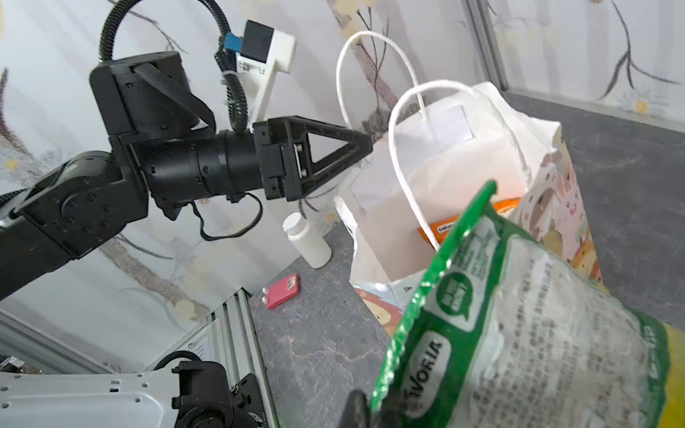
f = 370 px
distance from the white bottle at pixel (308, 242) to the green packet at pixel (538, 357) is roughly 61.2cm
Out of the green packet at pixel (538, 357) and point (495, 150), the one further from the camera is point (495, 150).
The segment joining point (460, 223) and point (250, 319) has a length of 70.1cm.
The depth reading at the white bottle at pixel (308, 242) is 69.4cm.
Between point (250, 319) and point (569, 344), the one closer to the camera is point (569, 344).
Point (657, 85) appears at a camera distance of 53.5cm.
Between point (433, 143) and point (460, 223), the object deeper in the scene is point (433, 143).
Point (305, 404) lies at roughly 54.6cm from the camera.
